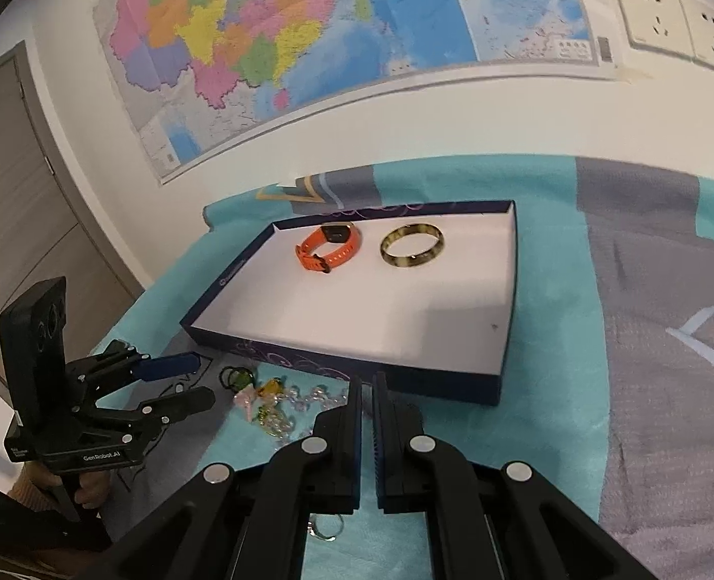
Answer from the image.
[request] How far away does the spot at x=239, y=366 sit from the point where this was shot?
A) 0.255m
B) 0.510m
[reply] A)
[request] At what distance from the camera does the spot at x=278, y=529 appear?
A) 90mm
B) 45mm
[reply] B)
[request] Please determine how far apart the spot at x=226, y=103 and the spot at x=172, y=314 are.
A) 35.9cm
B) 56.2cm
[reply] A)
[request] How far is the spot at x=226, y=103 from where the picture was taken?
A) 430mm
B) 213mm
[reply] A)
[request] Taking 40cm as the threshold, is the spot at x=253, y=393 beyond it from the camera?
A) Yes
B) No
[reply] B)
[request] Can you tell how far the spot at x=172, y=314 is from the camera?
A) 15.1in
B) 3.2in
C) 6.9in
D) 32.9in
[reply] A)
